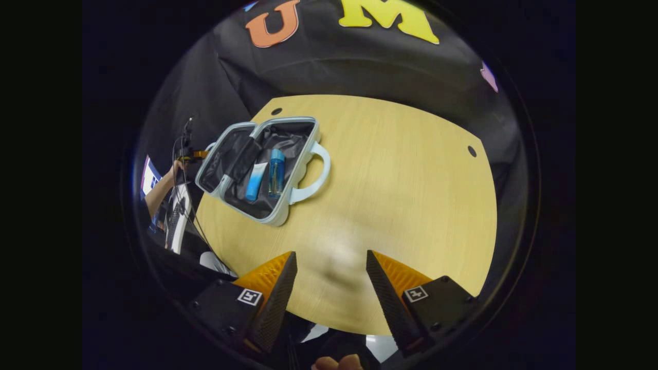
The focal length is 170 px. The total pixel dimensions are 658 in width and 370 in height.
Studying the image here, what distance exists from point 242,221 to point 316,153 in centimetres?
29.5

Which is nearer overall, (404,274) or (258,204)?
(404,274)

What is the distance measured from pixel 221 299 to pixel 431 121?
66.5cm

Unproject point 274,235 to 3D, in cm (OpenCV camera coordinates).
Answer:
(-12.4, 9.6, 39.3)

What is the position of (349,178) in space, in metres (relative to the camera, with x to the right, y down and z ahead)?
(0.059, -0.062, 0.409)

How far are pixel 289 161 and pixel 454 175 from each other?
44.1 cm

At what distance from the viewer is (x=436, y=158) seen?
0.380 metres

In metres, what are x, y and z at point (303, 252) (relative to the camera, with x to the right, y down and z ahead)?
(-0.048, 0.131, 0.362)

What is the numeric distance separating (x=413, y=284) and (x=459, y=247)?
327mm

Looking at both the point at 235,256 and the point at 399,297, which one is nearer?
the point at 399,297

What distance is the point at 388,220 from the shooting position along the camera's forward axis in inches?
13.79

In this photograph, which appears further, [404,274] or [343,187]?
[343,187]

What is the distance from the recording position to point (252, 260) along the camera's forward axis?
1.241 ft

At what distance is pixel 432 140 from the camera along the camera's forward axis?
0.403m

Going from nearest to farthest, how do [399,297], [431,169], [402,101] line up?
[399,297] < [431,169] < [402,101]

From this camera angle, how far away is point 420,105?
1.676 ft

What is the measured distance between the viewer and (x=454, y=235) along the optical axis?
29.9cm

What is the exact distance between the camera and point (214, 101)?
1.889 ft

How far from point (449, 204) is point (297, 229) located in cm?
37.1

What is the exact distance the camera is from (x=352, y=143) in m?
0.448

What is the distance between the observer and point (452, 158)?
36.8 cm

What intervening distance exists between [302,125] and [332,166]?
16.1cm

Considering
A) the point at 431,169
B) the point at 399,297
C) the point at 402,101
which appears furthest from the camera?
the point at 402,101
